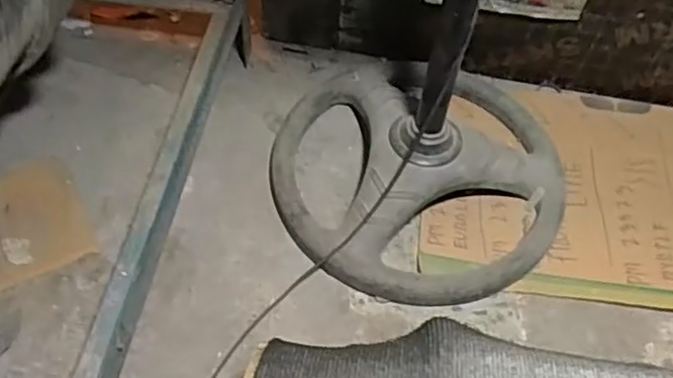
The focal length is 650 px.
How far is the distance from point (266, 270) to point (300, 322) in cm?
8.8

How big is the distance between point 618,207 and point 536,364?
0.440m

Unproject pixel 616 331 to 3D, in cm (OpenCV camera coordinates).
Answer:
(35.4, 17.9, 82.4)

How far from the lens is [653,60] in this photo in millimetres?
1001

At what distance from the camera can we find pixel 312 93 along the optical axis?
100.6cm

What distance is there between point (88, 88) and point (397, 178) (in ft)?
1.704

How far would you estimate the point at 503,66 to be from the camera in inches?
42.51

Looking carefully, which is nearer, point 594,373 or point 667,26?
point 594,373

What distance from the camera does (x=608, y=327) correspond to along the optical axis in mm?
824

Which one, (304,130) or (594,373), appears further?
(304,130)

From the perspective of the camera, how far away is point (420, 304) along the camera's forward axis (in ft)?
2.653

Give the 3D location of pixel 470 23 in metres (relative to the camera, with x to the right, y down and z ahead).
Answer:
(0.146, -0.180, 0.709)

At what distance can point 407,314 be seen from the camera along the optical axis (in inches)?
32.40

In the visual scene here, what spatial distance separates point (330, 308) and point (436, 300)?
0.429 feet

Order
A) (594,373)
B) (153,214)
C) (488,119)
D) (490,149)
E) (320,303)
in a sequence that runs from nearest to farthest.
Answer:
(594,373), (153,214), (320,303), (490,149), (488,119)

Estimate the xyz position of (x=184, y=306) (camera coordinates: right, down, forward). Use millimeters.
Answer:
(-187, 145, 801)

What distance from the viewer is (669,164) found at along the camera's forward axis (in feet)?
3.260

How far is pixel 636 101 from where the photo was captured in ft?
3.494

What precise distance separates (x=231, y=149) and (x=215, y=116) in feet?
0.227

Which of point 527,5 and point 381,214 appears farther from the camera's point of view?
point 527,5

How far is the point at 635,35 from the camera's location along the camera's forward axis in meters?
0.963

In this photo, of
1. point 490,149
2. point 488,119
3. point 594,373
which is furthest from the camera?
point 488,119

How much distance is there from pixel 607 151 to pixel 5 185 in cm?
87.7
